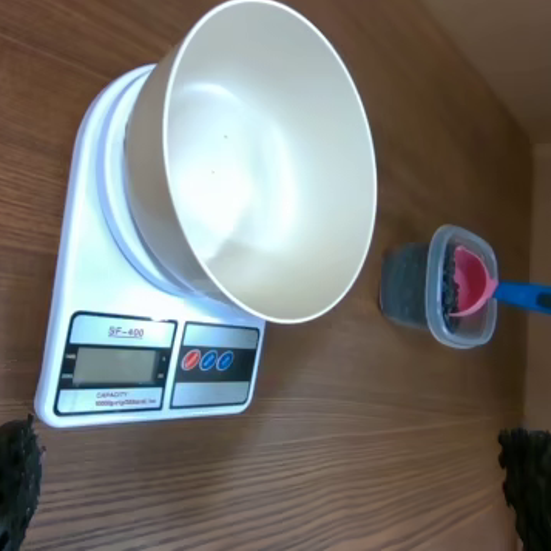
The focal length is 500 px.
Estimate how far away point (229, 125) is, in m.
0.310
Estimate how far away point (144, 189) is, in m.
0.227
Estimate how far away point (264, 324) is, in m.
0.363
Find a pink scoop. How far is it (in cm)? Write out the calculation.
Location: (476, 286)
Endpoints: (472, 312), (476, 257)
Size in pixels = √((476 − 472)² + (312 − 257)²) = 55 px
Actual size ≈ 5.9 cm
Depth = focal length × actual size / size in pixels = 500 × 5.9 / 55 = 53.6 cm
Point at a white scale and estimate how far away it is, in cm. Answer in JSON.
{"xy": [153, 349], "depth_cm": 29.7}
